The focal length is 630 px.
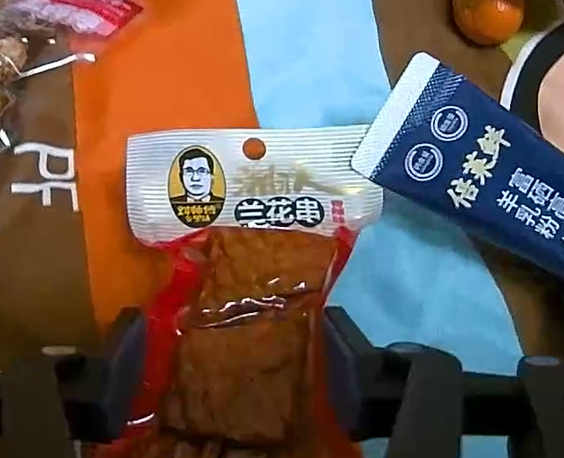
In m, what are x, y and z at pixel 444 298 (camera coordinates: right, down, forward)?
(0.053, 0.023, 0.200)

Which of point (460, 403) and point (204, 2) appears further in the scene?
point (204, 2)

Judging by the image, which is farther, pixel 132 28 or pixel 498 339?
pixel 132 28

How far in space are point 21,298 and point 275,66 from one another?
134mm

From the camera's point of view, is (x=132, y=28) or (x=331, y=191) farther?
(x=132, y=28)

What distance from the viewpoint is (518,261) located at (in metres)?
0.20

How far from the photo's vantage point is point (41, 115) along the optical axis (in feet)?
0.75

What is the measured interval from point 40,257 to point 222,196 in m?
0.07

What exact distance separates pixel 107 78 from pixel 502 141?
153 millimetres

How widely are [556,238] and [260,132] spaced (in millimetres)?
99

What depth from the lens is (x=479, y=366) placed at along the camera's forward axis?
18.8 centimetres

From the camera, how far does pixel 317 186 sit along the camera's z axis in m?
0.20

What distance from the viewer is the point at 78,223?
20.8cm

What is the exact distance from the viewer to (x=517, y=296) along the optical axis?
196 mm

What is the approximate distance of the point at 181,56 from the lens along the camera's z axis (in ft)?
0.80

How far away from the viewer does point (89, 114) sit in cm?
23.6

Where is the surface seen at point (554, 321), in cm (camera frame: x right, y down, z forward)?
(8.9, 3.2, 19.1)

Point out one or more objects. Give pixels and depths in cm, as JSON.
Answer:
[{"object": "small orange tangerine", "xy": [489, 6], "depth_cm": 25.9}]
